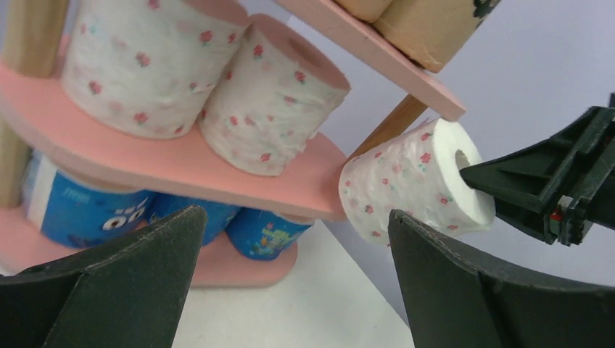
The distance from the fingertips to the white pink-dotted roll is 0.160 m.
